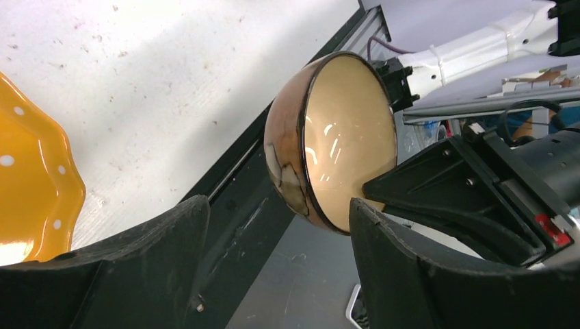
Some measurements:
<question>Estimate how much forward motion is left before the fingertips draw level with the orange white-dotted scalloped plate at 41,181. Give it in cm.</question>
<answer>About 4.6cm.</answer>
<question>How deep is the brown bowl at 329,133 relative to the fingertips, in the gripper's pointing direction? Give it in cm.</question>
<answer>About 10.4cm.</answer>
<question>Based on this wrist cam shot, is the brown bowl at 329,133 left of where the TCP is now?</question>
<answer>No.</answer>
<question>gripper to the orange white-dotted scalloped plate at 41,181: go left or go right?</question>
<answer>Left.</answer>
